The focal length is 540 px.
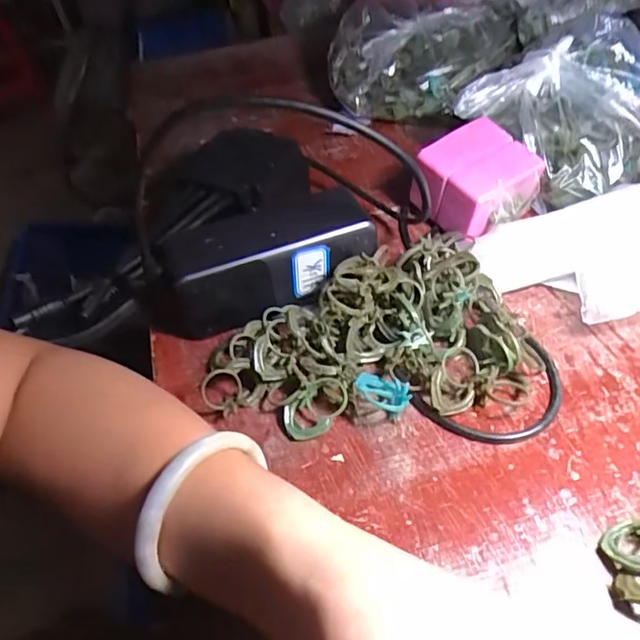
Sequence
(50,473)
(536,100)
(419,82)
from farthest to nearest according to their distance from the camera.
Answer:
1. (419,82)
2. (536,100)
3. (50,473)

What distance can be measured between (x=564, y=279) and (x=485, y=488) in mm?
159

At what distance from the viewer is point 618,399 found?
295 mm

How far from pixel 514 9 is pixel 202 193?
0.35m

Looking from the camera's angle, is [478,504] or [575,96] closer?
[478,504]

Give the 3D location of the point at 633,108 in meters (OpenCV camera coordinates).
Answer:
(0.225, -0.151, 0.387)

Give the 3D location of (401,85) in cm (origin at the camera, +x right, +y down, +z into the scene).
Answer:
(7.3, -20.9, 48.9)

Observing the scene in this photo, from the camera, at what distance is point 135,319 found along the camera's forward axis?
34.5 cm

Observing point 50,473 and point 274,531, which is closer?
point 274,531

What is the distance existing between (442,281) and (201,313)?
149 millimetres

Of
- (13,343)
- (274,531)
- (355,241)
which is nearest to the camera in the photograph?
(274,531)

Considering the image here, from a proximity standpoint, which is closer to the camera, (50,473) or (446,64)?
(50,473)

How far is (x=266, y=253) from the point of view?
326 millimetres

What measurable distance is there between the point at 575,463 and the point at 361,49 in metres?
0.41

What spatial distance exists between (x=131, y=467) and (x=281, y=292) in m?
0.15

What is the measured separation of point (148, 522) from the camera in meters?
0.21

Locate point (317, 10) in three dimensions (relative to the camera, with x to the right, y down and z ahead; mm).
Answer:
(-3, -381, 679)

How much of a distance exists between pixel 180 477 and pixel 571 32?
0.42m

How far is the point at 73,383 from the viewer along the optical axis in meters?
0.27

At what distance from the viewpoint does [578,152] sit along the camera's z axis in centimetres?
38.6

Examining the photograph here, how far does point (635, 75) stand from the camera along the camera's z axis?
40.0 centimetres

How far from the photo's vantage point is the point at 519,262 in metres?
0.36

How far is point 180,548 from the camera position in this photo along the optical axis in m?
0.21
